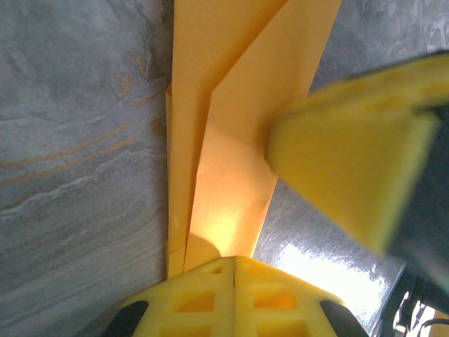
how far from the thin orange-yellow paper sheet located at 273,73 are the gripper tips right now

Approximately 67 millimeters.

